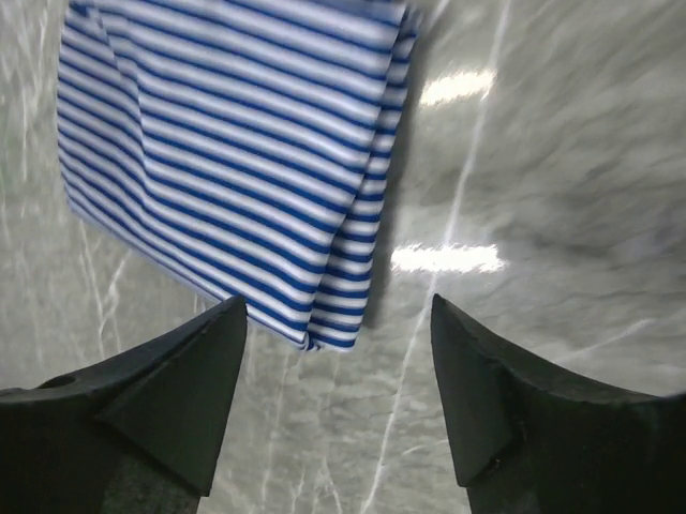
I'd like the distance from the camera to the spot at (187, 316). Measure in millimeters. 310 millimetres
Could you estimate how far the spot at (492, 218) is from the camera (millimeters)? 177 millimetres
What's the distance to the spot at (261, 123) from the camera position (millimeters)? 181 millimetres
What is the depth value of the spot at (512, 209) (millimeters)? 171 millimetres
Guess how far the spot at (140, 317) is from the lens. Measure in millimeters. 343 millimetres
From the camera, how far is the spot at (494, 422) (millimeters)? 81 millimetres
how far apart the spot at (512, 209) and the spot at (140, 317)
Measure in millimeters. 301 millimetres
